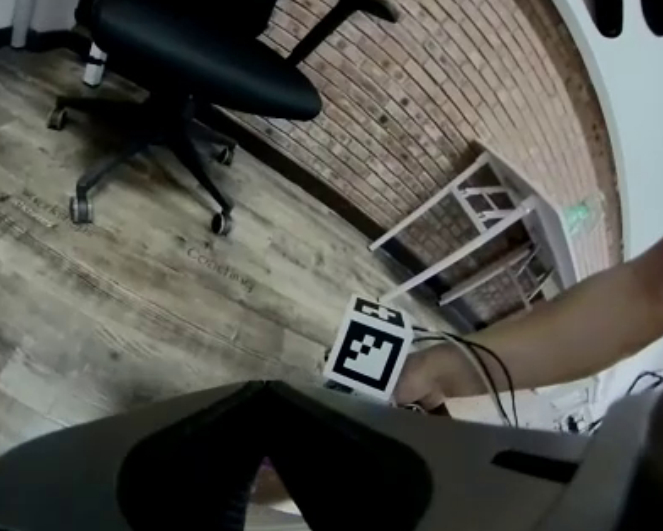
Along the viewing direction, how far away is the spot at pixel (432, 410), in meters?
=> 0.255 meters from the camera.
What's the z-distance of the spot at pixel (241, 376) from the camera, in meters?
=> Approximately 0.522 meters.
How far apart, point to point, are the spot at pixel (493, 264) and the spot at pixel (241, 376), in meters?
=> Around 1.682 meters.
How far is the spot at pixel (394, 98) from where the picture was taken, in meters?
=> 0.970 meters, roughly.
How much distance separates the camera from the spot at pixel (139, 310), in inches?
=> 16.6 inches from the camera.
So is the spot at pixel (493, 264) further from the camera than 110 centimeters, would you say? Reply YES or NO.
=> YES.
